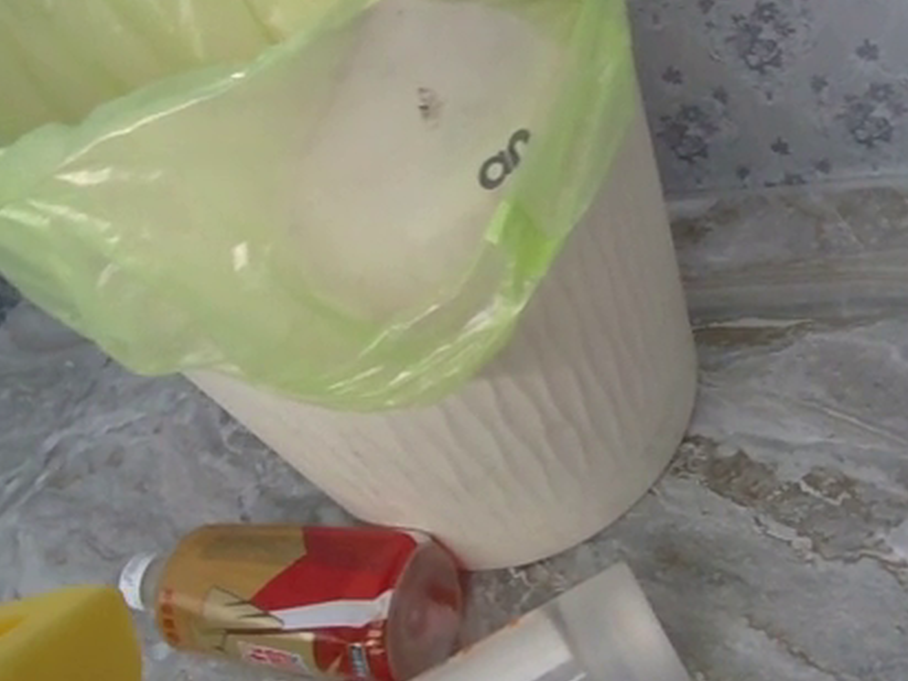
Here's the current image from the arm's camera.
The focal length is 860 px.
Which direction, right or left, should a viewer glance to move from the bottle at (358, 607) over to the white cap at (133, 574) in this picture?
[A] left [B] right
[A] left

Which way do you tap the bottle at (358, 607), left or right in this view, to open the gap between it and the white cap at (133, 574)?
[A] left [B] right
[B] right

